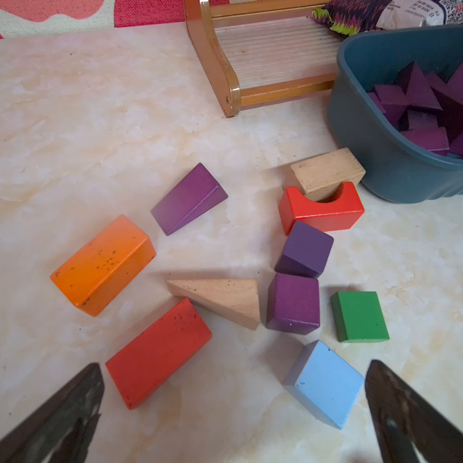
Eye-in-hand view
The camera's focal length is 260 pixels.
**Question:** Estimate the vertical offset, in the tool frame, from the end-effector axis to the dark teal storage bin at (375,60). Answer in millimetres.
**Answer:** 109 millimetres up

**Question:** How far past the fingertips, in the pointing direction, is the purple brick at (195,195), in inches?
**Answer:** 5 inches

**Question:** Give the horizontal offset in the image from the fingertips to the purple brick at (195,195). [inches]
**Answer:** 1 inch left

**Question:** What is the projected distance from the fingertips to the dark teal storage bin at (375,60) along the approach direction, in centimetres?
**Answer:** 24 centimetres

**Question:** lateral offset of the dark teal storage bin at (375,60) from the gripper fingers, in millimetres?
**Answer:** 145 millimetres right

